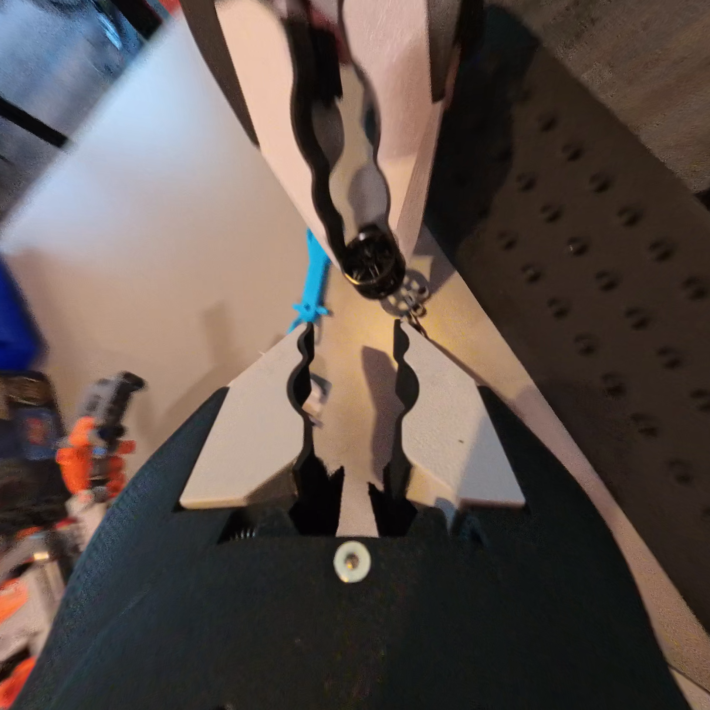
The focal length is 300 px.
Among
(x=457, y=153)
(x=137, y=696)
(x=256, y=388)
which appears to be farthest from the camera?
(x=457, y=153)

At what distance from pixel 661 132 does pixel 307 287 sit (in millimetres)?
1122

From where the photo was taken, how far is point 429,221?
182 mm

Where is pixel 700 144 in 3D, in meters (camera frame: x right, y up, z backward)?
(0.859, 0.524, -0.740)

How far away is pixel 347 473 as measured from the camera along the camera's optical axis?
202 mm

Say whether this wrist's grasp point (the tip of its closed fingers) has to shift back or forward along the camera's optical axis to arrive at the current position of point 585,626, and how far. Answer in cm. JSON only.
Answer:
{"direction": "back", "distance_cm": 10.9}

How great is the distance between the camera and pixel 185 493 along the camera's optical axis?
0.063 meters

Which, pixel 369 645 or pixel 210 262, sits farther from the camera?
pixel 210 262

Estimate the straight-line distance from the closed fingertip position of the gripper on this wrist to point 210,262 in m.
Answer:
0.173

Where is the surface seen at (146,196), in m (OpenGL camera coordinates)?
(-0.200, 0.152, -0.285)

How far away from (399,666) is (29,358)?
1.532ft

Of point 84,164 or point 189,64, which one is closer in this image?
point 189,64

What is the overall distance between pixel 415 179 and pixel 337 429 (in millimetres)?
154

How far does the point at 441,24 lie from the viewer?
8.7cm

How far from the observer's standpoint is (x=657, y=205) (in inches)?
5.43

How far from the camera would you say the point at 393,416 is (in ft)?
0.635

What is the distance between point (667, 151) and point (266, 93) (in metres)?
1.136

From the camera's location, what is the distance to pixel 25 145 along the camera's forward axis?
1809mm

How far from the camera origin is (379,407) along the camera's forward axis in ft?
0.646

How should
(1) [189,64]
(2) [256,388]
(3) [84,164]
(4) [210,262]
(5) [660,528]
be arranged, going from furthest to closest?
1. (3) [84,164]
2. (1) [189,64]
3. (4) [210,262]
4. (5) [660,528]
5. (2) [256,388]

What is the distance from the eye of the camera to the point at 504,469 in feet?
0.224

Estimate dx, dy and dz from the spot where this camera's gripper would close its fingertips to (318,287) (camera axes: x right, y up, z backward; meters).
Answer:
(-0.025, 0.032, -0.056)

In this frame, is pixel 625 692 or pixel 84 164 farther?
pixel 84 164

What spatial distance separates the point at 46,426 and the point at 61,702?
0.381 metres

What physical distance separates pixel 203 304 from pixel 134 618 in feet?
0.807

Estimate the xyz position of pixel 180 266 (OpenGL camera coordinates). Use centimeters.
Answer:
(-15.5, 7.9, -26.6)

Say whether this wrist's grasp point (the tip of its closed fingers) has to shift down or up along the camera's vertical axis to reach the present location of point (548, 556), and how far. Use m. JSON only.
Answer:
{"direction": "down", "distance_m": 0.052}
